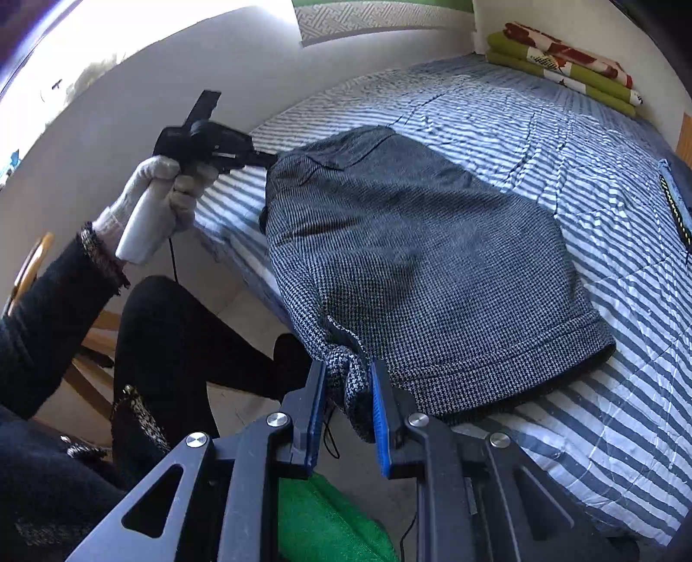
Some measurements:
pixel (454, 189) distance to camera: 25.0 centimeters.
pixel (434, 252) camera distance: 21.2 centimeters.
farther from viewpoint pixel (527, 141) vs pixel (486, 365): Pixel (527, 141).
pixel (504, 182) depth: 30.3 centimeters.
